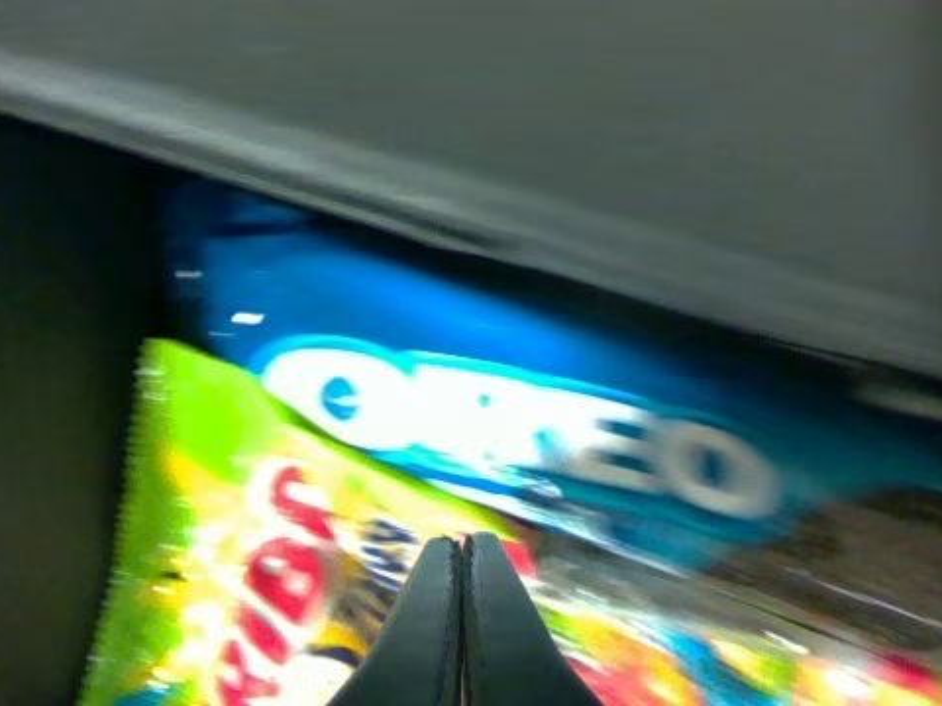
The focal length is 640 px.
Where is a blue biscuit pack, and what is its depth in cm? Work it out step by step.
Location: (652, 438)
Endpoints: (599, 543), (672, 321)
Size in pixels = √((672 − 599)² + (543 − 321)²) = 234 px
Actual size ≈ 3.9 cm
Depth = focal length × actual size ÷ size in pixels = 640 × 3.9 ÷ 234 = 10.7 cm
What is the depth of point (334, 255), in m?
0.110
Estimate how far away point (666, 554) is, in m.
0.103
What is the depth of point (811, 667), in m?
0.106
